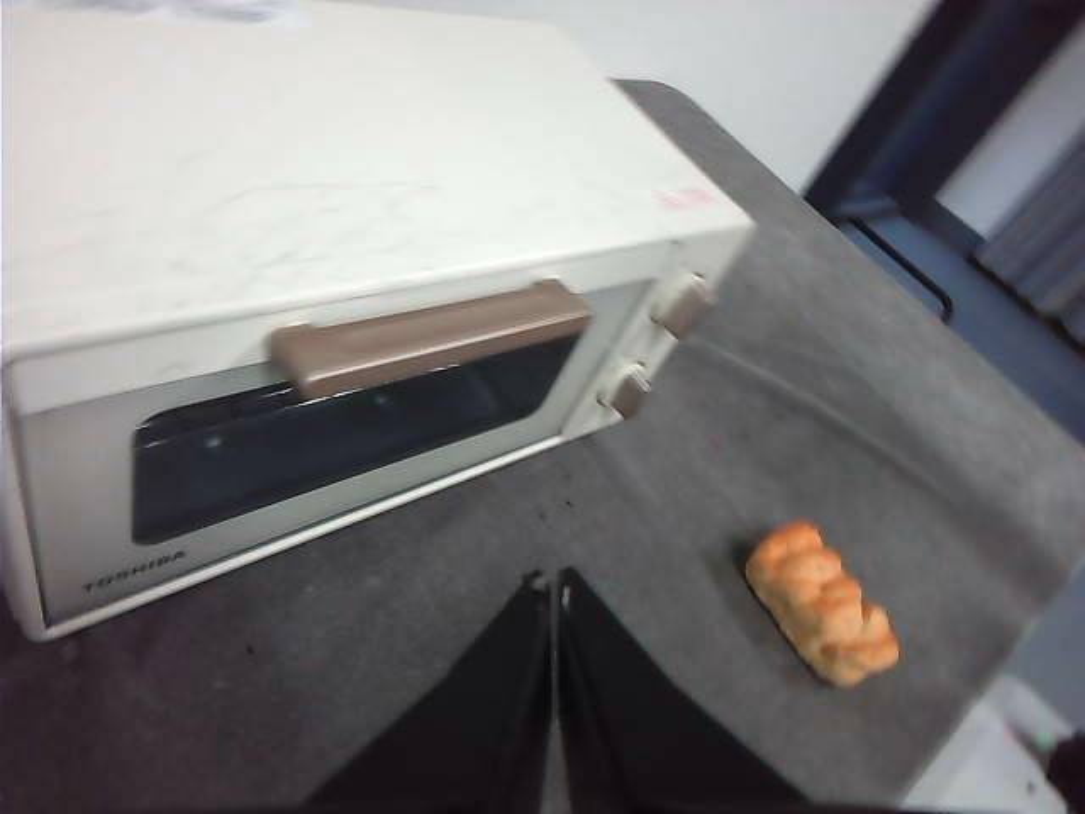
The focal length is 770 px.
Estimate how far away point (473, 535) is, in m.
0.468
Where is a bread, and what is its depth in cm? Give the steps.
Location: (823, 604)
Endpoints: (785, 637), (856, 579)
Span in pixels = sqrt((856 - 785)^2 + (637 - 579)^2) = 92 px
Physical span: about 5.9 cm
Distance from the camera = focal length * physical span / span in pixels = 770 * 5.9 / 92 = 49.4 cm
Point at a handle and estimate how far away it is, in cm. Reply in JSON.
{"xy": [433, 334], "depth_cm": 28.4}
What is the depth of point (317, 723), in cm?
36.6
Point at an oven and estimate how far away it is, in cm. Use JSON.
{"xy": [338, 255], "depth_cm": 27.8}
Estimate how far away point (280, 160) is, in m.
0.304
